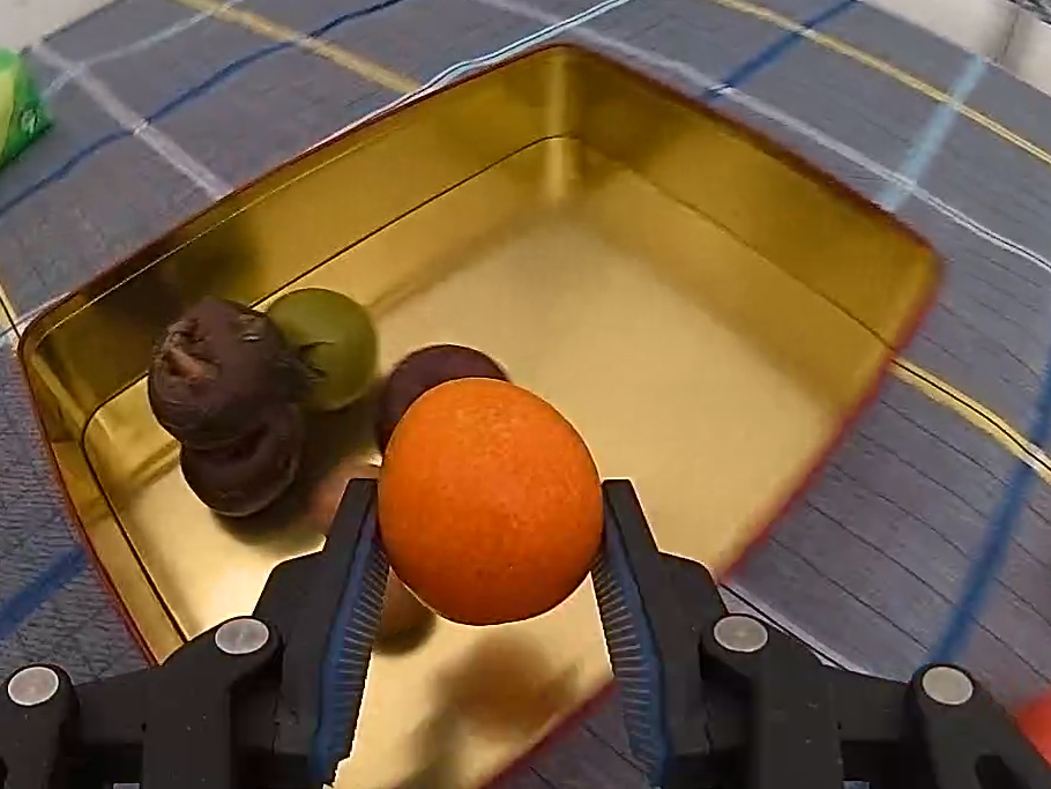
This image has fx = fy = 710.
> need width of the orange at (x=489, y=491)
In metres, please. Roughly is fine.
0.03 metres
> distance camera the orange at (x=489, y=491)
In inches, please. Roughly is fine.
4 inches
